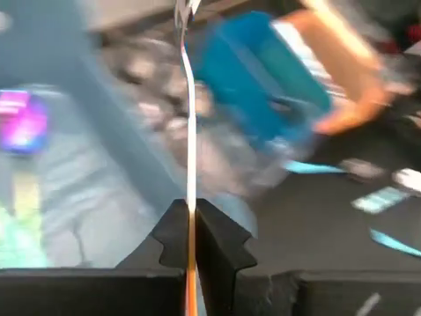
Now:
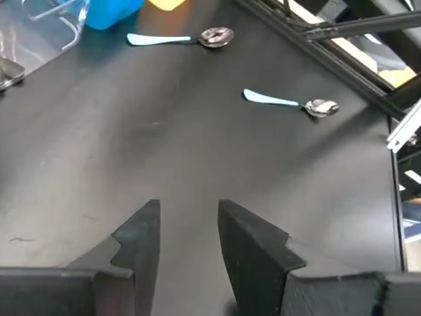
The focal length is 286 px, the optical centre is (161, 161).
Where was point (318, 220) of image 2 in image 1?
out of view
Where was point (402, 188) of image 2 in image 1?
out of view
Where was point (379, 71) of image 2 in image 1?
out of view
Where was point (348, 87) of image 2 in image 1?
out of view
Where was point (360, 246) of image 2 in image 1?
out of view
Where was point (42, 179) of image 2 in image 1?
hidden
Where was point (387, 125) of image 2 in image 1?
out of view
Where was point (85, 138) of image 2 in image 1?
hidden
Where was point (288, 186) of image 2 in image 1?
out of view
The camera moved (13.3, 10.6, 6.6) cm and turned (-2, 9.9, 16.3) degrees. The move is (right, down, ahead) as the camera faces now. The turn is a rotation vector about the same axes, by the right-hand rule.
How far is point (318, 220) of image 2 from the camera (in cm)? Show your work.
In image 1: out of view, so can't triangulate
Estimated depth ≈ 33.8 cm
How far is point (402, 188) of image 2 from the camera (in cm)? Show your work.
In image 1: out of view, so can't triangulate
Estimated depth ≈ 63.5 cm
